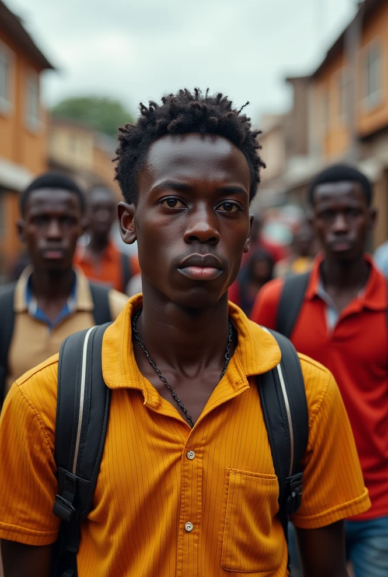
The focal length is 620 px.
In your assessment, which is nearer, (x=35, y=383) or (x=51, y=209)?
(x=35, y=383)

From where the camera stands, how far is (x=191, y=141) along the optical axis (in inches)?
75.6

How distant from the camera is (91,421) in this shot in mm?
1839

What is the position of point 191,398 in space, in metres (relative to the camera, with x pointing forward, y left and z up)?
(1.99, 0.01, -0.35)

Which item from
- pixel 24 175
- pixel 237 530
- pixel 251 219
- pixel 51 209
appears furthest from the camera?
pixel 24 175

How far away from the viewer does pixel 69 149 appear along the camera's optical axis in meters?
44.8

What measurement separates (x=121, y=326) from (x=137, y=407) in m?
0.31

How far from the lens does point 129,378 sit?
1882mm

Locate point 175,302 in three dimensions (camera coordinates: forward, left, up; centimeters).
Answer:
(190, 6, -4)

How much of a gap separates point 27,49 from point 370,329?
1859 centimetres

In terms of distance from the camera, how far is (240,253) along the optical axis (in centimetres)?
196

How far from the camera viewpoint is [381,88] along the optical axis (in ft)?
53.7

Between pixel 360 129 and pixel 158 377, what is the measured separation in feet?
56.5

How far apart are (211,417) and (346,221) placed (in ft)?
6.33

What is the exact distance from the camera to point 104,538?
71.9 inches

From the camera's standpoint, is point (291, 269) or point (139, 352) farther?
point (291, 269)

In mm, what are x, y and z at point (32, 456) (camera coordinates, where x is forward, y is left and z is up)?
(1844, 478, -498)

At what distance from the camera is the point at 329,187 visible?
357cm

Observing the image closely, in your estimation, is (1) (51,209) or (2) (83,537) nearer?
(2) (83,537)

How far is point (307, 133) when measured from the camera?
26953 millimetres

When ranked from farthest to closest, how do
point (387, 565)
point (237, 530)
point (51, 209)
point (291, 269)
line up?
point (291, 269)
point (51, 209)
point (387, 565)
point (237, 530)

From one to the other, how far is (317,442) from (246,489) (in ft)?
1.00

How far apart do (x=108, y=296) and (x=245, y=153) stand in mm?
1651
